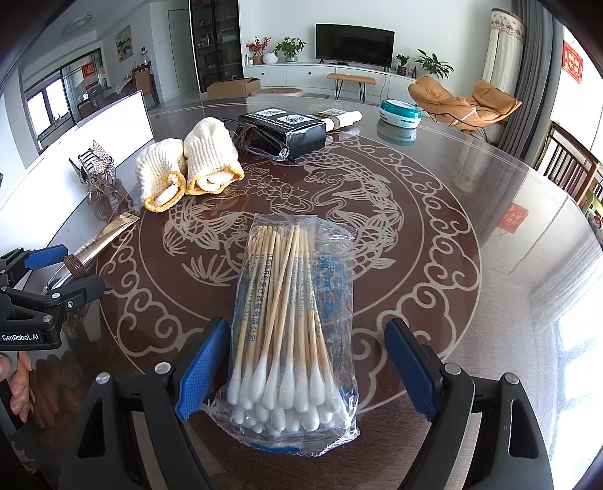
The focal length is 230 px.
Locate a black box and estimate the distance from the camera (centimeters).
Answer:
(286,127), 21.5 centimeters

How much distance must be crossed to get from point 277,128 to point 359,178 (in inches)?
3.89

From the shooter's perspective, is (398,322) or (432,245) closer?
(398,322)

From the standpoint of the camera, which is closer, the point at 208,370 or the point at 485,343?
the point at 208,370

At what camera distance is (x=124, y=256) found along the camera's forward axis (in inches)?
6.06

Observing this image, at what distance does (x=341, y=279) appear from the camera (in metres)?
0.124

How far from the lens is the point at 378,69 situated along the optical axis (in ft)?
6.304

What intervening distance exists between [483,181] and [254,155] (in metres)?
0.303

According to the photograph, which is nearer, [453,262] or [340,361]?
[340,361]

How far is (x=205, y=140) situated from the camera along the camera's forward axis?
7.66 inches

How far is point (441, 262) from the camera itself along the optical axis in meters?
0.150

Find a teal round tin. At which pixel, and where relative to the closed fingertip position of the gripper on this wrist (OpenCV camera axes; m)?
[400,111], offset (0.156, -0.270, 0.174)

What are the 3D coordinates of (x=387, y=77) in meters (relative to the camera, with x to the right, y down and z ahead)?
(0.912, -1.927, 1.851)

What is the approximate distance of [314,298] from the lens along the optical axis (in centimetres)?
11.1

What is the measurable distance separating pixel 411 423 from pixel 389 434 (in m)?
0.013

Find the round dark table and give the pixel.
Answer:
(433, 233)

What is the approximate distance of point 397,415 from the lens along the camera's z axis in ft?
0.295

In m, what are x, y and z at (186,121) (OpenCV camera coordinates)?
(-0.239, -0.268, 0.368)

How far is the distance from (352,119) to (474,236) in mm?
239

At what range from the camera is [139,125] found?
0.927 feet
